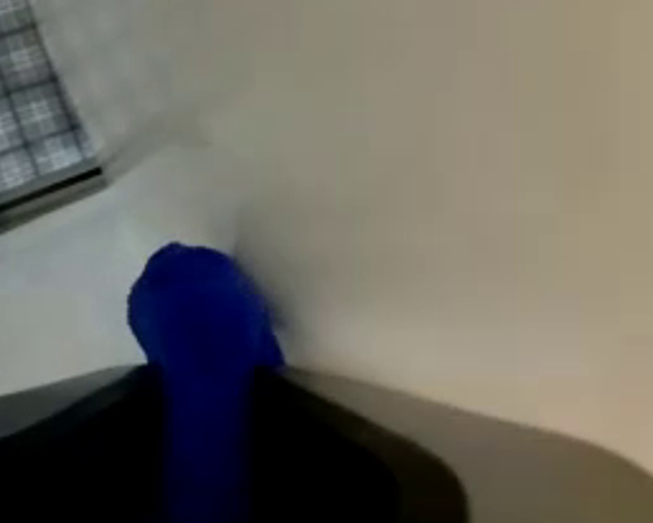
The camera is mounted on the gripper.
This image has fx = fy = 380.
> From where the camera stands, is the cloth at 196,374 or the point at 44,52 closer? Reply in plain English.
The cloth at 196,374 and the point at 44,52 differ in depth, and the closer of them is the cloth at 196,374.
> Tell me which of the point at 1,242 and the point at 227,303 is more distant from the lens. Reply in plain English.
Out of the point at 1,242 and the point at 227,303, the one further from the camera is the point at 1,242.
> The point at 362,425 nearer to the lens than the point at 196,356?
yes
